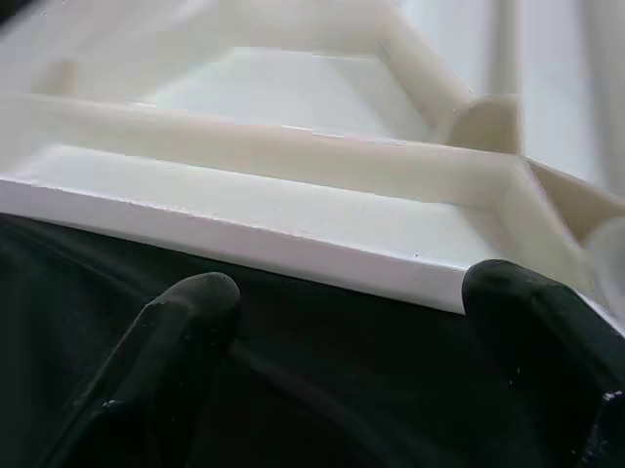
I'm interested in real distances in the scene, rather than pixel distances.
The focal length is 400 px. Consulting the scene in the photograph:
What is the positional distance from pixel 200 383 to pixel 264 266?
0.206 ft

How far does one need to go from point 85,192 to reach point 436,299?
5.41 inches

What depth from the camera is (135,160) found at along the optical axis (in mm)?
183

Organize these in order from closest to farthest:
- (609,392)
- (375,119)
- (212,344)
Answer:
1. (609,392)
2. (212,344)
3. (375,119)

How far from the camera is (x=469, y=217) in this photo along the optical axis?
14.4 cm

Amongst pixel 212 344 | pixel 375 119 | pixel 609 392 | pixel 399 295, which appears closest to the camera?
pixel 609 392

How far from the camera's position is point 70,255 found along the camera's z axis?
156mm

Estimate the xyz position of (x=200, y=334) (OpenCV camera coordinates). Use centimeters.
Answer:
(-2.2, 1.9, 7.4)

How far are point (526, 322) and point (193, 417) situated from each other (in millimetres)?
64

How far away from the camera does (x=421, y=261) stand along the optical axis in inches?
4.43

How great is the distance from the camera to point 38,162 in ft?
0.619

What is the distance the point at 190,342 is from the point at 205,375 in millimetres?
12

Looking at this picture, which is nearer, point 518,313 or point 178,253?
point 518,313

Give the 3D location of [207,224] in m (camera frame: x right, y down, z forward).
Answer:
(-0.039, -0.003, 0.141)

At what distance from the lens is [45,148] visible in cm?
19.1

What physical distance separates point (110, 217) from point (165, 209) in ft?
0.089

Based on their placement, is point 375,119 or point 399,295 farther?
point 375,119

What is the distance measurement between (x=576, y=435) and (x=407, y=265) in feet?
0.190

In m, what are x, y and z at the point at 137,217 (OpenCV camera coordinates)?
(-0.069, -0.006, 0.150)

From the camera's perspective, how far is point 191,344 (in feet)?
0.231

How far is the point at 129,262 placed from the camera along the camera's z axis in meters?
0.150

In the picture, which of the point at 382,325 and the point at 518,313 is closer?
the point at 518,313

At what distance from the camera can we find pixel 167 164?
178 mm
